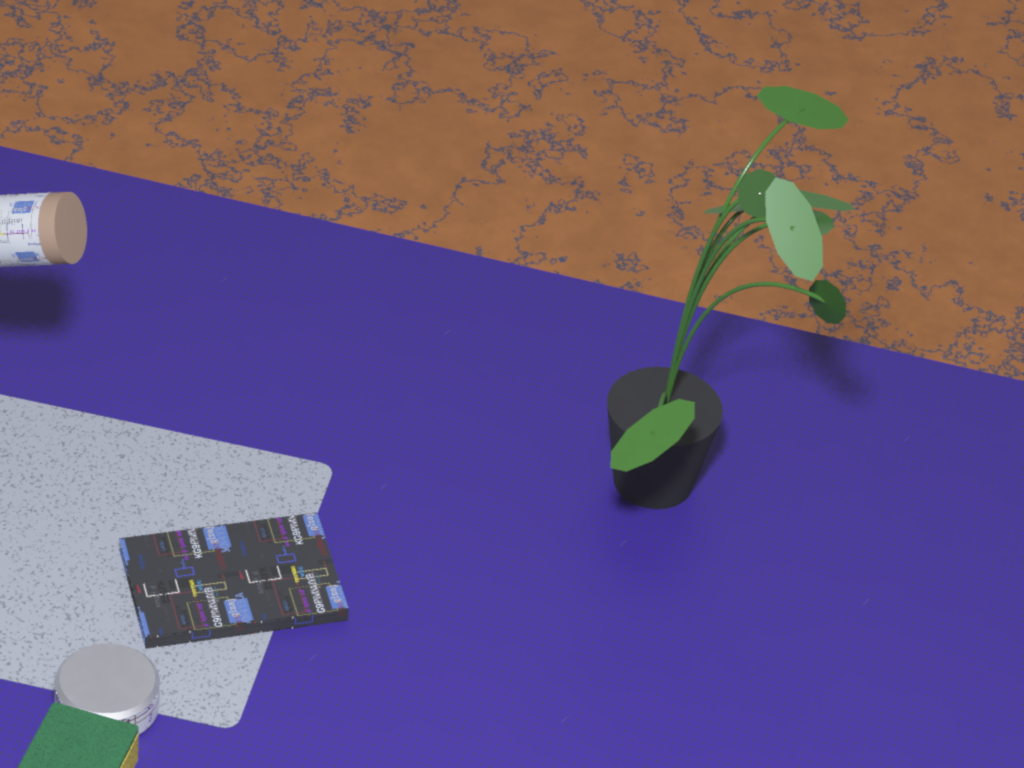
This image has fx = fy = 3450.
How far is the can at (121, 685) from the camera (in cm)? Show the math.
Actual size ≈ 8.7 cm
Endpoints: (61, 663), (159, 699)
Size in pixels = sqrt((159 - 61)^2 + (699 - 663)^2) = 104 px
Depth = focal length * actual size / size in pixels = 3450 * 8.7 / 104 = 288.6 cm
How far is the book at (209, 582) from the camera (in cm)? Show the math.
Actual size ≈ 17.4 cm
Endpoints: (131, 593), (333, 565)
Size in pixels = sqrt((333 - 131)^2 + (593 - 565)^2) = 204 px
Depth = focal length * actual size / size in pixels = 3450 * 17.4 / 204 = 294.3 cm
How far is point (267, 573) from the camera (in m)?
2.926
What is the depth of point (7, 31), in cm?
485.1
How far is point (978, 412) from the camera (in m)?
3.175
